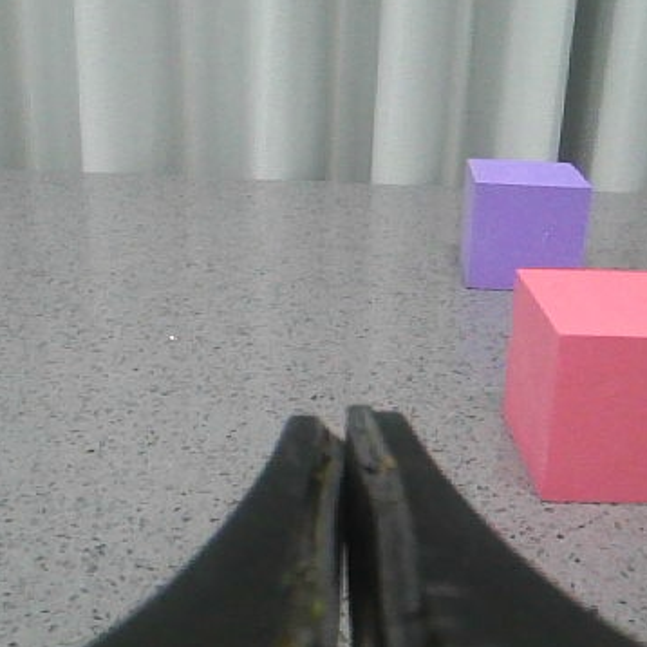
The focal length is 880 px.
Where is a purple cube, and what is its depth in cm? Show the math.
Position in the image: (526, 206)
Endpoints: (462, 222), (585, 228)
Size in the image = √((585 − 462)² + (228 − 222)²) = 123 px
Actual size ≈ 6.4 cm
Depth = focal length × actual size / size in the image = 880 × 6.4 / 123 = 45.8 cm
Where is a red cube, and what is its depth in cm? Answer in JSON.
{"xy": [626, 364], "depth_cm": 27.3}
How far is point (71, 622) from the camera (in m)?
0.231
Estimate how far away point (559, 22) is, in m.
0.661
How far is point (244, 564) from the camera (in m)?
0.080
